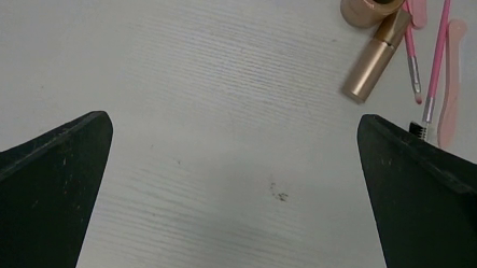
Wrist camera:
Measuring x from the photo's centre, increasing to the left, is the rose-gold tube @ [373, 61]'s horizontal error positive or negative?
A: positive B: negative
B
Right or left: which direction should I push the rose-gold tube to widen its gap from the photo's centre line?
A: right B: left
A
